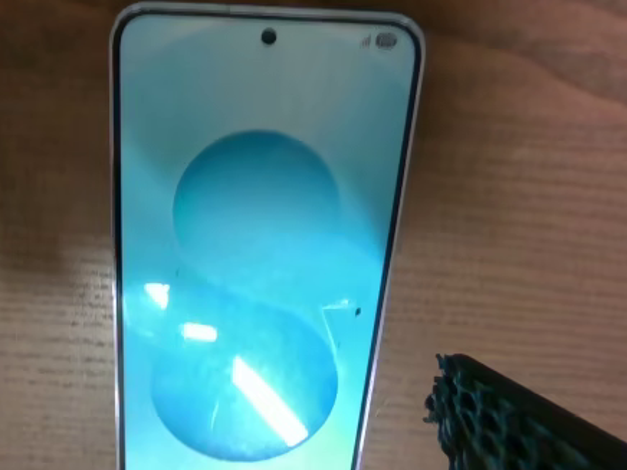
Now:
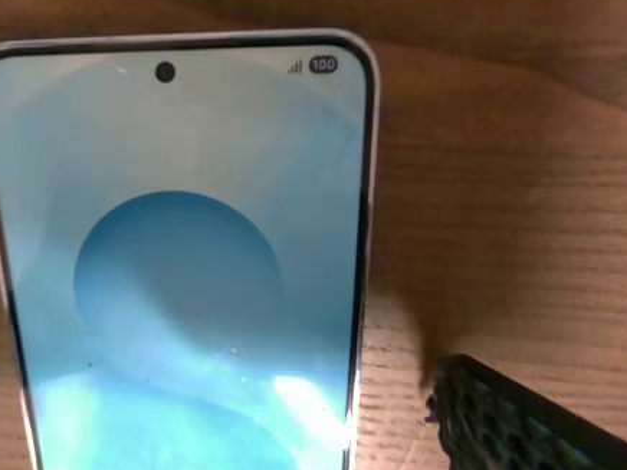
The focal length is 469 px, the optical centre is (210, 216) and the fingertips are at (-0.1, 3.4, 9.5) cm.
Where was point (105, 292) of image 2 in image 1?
[200, 211]
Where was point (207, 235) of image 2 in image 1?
[286, 167]
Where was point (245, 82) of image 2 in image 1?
[327, 49]
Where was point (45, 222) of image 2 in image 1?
[157, 150]
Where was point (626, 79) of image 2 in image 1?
[590, 71]
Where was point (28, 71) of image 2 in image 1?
[158, 28]
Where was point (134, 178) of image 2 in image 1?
[233, 120]
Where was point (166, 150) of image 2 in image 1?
[261, 98]
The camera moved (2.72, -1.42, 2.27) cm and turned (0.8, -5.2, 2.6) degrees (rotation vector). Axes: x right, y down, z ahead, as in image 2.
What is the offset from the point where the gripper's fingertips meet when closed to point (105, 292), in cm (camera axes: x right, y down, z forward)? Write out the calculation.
Match in image 1: (200, 211)
Lens distortion: small
Corrected for the turn = (200, 211) rotated by (-0.8, 5.2, -2.6) degrees = (243, 217)
Disparity in x = 243 - 105 = 138 px
Pixels from centre = 243 - 210 = 33 px
Depth = (focal length * move right - pixels from centre * move ahead) / disparity = (469 * 2.72 - 33 * 2.27) / 138 = (1275.68 - 74.91) / 138 = 1200.77 / 138 = 8.7 cm
Right of the camera = (x - centre x) * depth / focal length = (105 - 210) * 8.7 / 469 = -1.9 cm
Down from the camera = (y - centre y) * depth / focal length = (292 - 216) * 8.7 / 469 = 1.4 cm
Offset = (right, down, depth) - fingertips = (-1.9, 1.4, 8.7) - (-0.1, 3.4, 9.5) = (-1.8, -2.0, -0.8) cm
Would closing now pinch that exact spot? no
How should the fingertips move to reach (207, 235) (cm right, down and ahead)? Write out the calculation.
Match in image 1: (286, 167)
Lens distortion: small
Corrected for the turn = (286, 167) rotated by (-0.8, 5.2, -2.6) degrees = (328, 168)
Disparity in x = 328 - 207 = 121 px
Pixels from centre = 328 - 210 = 118 px
Depth = (focal length * move right - pixels from centre * move ahead) / disparity = (469 * 2.72 - 118 * 2.27) / 121 = (1275.68 - 267.86) / 121 = 1007.82 / 121 = 8.3 cm
Right of the camera = (x - centre x) * depth / focal length = (207 - 210) * 8.3 / 469 = -0.1 cm
Down from the camera = (y - centre y) * depth / focal length = (235 - 216) * 8.3 / 469 = 0.3 cm
Offset = (right, down, depth) - fingertips = (-0.1, 0.3, 8.3) - (-0.1, 3.4, 9.5) = (0.0, -3.1, -1.2) cm
Would closing now pinch that exact spot? no
